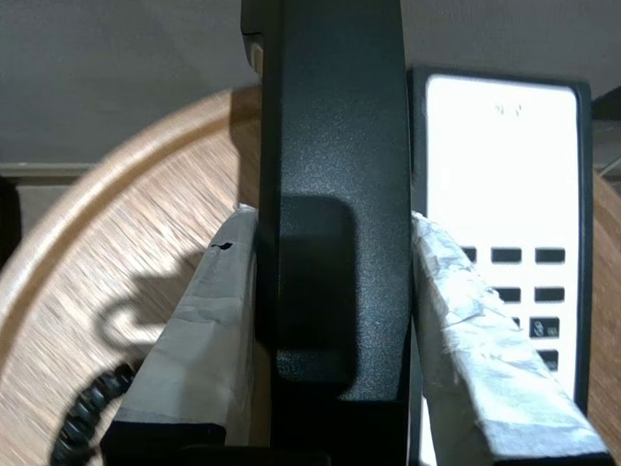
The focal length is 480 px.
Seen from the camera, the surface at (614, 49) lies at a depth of 47 centimetres.
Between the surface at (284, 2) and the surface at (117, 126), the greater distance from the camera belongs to the surface at (117, 126).
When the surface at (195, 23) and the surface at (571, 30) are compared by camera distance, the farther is the surface at (571, 30).
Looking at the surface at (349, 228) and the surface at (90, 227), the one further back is the surface at (90, 227).
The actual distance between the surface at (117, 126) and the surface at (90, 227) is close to 37 centimetres.
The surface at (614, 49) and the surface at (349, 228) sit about 48 centimetres from each other.
